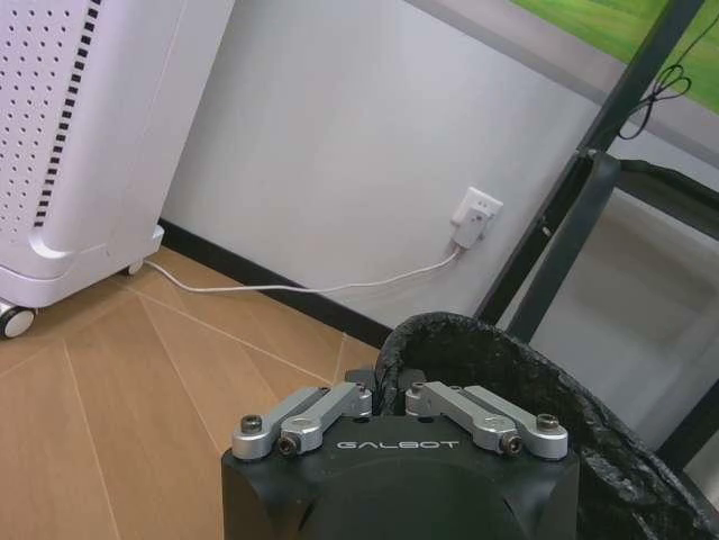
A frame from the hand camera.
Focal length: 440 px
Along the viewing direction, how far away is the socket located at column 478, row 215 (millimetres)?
~939 millimeters.
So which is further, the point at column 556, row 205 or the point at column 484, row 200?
The point at column 484, row 200.
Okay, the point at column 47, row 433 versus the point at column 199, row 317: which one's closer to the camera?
The point at column 47, row 433.
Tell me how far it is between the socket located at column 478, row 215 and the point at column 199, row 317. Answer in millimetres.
~600 millimeters.
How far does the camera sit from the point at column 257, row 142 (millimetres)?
~958 millimeters.
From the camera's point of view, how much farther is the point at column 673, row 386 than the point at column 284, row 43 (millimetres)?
~166 millimeters.
